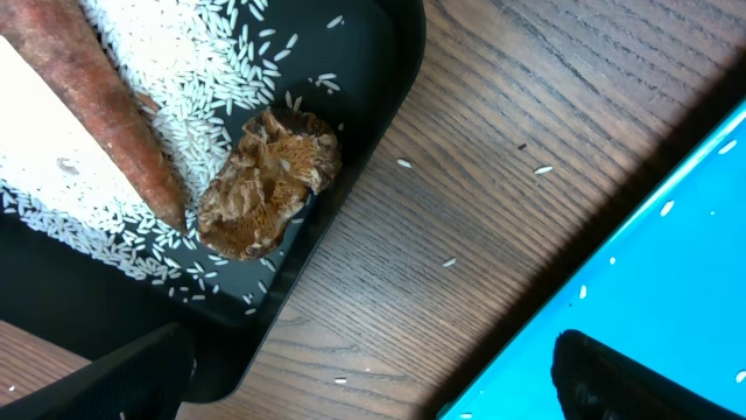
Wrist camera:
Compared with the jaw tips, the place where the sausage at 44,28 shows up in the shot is higher.
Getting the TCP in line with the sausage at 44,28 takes 110 mm left and 72 mm up.
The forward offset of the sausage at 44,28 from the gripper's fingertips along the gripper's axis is 69 mm.
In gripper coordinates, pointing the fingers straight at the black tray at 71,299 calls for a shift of 139 mm left and 40 mm down.
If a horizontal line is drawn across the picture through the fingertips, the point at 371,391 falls below it.
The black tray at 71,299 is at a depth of 173 mm.
